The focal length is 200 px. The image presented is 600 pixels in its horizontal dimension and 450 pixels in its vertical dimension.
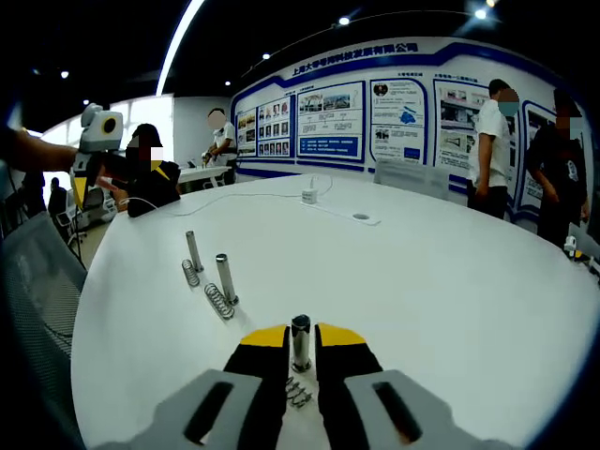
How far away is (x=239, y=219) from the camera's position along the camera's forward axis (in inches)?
17.25

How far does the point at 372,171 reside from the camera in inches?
84.63

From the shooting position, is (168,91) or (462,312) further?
(168,91)

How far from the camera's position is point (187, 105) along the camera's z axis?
10.863 feet

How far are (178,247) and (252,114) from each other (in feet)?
13.438

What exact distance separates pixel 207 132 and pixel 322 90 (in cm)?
308.1

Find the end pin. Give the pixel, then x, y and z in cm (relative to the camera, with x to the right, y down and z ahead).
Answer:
[300,331], at (-0.2, 5.9, 10.7)

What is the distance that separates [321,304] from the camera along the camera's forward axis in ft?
0.654

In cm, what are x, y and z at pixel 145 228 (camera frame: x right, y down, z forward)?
(-40.7, -0.9, 39.2)

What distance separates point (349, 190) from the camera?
30.34 inches

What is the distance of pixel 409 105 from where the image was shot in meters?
1.542

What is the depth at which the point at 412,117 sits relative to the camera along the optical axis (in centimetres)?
157.8

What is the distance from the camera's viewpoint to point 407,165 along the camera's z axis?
0.896 m

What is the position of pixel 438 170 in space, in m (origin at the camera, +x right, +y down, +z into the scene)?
(0.720, -0.329, 0.840)

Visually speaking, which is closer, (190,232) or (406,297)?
(406,297)

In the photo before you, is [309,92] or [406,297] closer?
[406,297]

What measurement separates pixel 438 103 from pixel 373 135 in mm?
875

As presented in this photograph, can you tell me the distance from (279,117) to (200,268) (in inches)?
133.22
